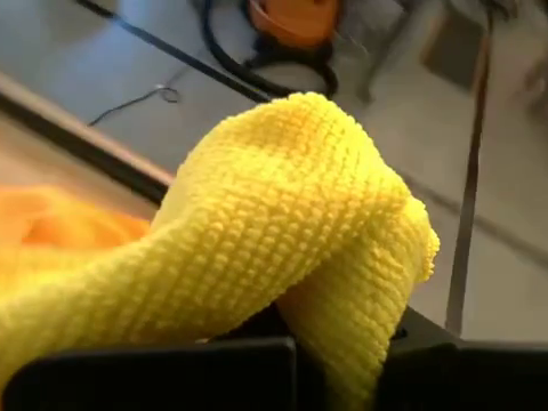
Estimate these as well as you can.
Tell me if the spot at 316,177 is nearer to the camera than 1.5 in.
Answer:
no
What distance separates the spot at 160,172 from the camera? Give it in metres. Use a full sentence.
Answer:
Measured from the camera, the spot at 160,172 is 0.422 m away.
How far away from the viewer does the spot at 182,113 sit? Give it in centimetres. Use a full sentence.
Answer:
The spot at 182,113 lies at roughly 176.5 cm from the camera.
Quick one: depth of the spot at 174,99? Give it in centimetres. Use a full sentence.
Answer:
The spot at 174,99 is at a depth of 180.8 cm.
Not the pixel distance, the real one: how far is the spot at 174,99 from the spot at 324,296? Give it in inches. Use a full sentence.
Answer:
The distance of the spot at 174,99 from the spot at 324,296 is about 74.2 in.
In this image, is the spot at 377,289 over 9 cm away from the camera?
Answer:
no
